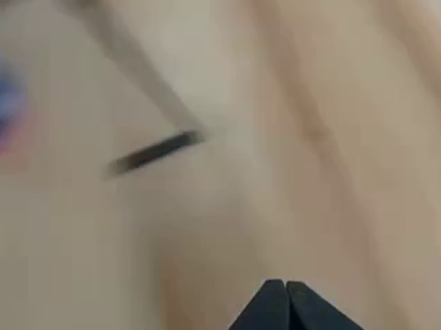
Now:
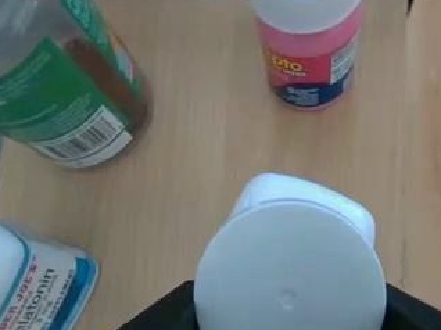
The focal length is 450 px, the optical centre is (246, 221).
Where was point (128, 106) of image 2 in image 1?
out of view
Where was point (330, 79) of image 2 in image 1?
out of view
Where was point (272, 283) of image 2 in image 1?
out of view
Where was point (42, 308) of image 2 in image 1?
out of view
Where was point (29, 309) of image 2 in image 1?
out of view
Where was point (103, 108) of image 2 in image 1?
out of view
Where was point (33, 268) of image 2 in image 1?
out of view
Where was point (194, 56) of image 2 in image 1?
out of view
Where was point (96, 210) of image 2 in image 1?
out of view
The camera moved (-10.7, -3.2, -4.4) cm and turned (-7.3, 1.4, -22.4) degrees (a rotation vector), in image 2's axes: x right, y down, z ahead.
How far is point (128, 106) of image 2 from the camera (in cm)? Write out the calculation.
In image 1: out of view, so can't triangulate
Estimated depth: about 19.4 cm
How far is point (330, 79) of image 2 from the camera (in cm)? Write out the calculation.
In image 1: out of view, so can't triangulate
Estimated depth: about 18.0 cm
